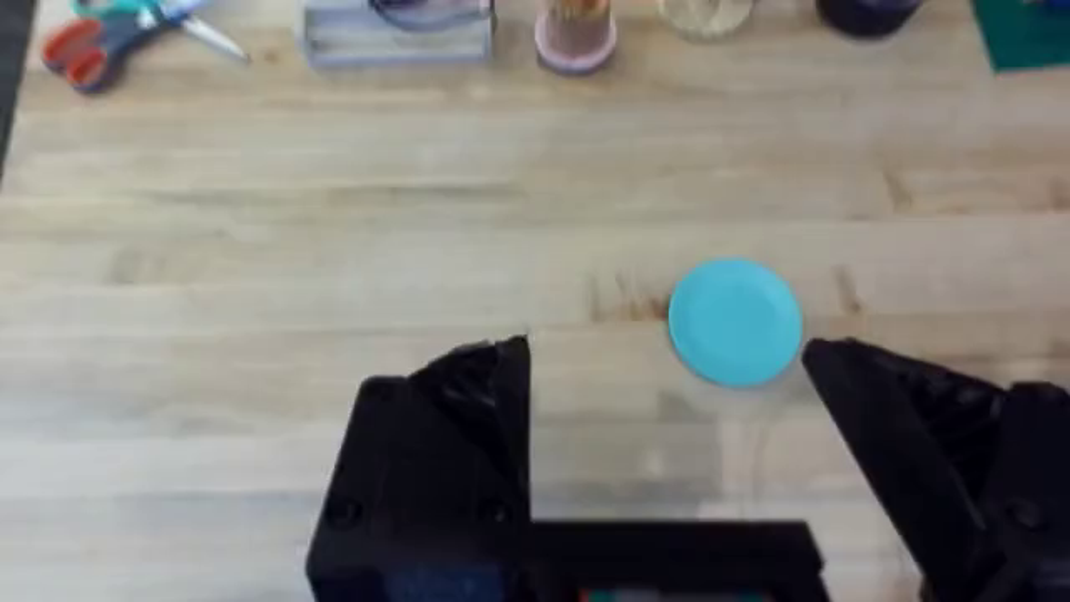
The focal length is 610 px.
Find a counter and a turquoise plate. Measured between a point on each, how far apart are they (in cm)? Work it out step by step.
Counter: at (251, 335), depth ≈ 53.9 cm
Turquoise plate: at (734, 321), depth ≈ 53.1 cm
Offset in the image plane ≈ 42.5 cm
Depth offset = 53.9 - 53.1 = 0.8 cm
Straight-line distance = sqrt(offset in the image plane^2 + depth offset^2) = sqrt(42.5^2 + 0.8^2) = 42.5 cm
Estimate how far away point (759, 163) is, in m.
0.572
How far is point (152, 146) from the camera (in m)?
0.586
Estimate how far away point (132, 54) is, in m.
0.613
